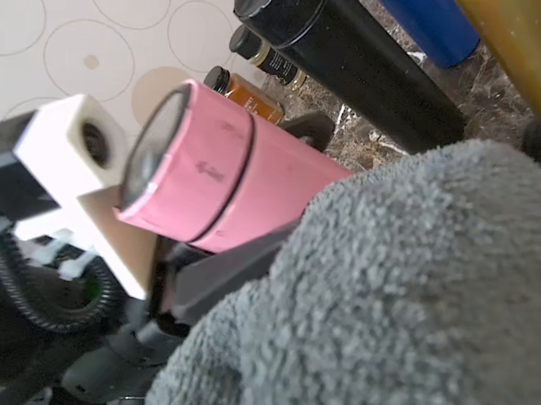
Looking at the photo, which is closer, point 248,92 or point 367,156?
point 367,156

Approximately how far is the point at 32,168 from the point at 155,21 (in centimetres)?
54.4

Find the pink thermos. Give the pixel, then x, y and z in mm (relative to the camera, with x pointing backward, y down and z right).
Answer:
(233, 179), at (-183, -9, -13)

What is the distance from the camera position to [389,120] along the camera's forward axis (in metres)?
0.334

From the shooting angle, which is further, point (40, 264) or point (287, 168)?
point (40, 264)

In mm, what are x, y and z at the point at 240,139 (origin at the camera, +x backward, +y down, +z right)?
(-184, -25, -11)

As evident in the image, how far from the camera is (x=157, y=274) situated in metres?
0.235

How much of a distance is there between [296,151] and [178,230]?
0.059 meters

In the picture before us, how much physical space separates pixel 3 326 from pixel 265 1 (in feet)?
0.671

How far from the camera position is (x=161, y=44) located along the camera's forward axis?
684mm

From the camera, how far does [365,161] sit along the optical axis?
460mm

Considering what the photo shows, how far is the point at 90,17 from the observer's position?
0.635 m

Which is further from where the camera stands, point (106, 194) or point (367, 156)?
point (367, 156)

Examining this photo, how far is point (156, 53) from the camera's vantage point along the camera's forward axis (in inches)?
26.95

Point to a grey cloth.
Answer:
(402, 296)

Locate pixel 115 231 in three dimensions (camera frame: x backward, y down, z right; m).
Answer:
(-0.212, 0.011, -0.065)

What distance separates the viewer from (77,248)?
24.0cm

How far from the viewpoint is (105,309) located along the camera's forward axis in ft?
0.823

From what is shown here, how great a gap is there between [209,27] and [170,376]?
696 millimetres
